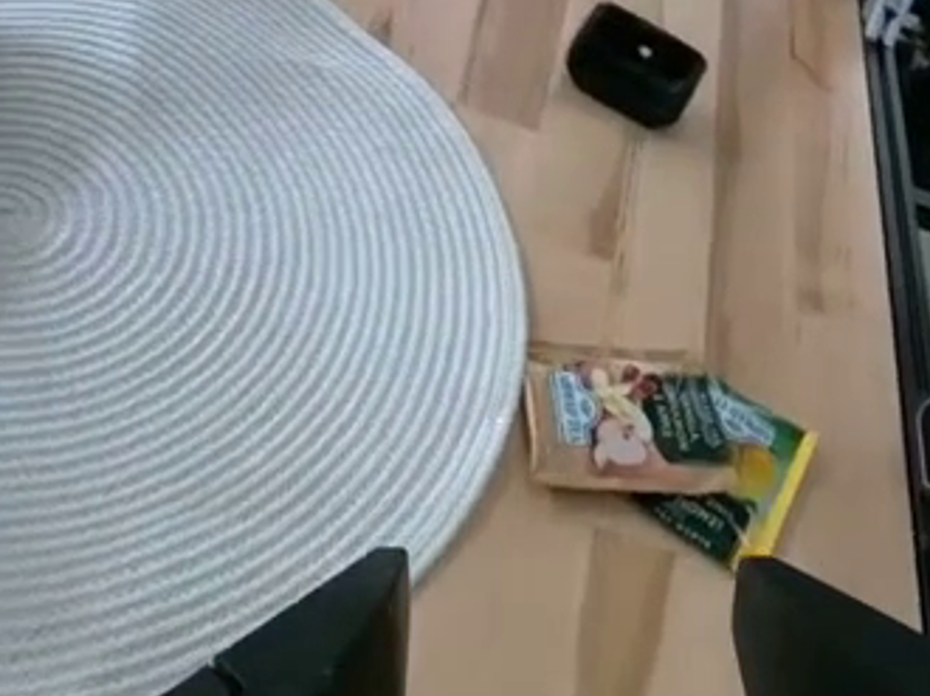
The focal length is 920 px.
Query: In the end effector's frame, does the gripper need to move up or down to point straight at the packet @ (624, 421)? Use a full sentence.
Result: In the tool frame, the vertical direction toward the packet @ (624, 421) is down.
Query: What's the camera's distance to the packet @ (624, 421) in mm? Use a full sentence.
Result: Measured from the camera, the packet @ (624, 421) is 331 millimeters away.
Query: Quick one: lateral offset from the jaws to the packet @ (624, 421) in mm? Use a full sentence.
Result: Relative to the jaws, the side-to-side position of the packet @ (624, 421) is 31 millimeters to the right.
